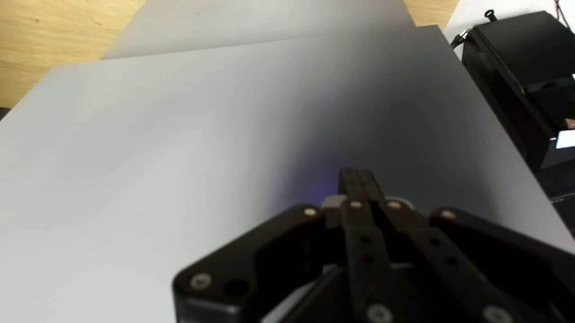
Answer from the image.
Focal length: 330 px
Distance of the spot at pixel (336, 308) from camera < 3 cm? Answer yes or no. no
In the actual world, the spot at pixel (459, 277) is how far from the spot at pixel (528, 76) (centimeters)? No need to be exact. about 85 cm
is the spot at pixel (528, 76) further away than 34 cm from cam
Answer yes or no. yes
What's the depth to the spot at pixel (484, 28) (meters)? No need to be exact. about 0.88 m
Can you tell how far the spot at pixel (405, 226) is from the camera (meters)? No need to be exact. about 0.11 m
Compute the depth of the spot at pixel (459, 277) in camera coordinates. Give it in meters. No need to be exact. about 0.08 m
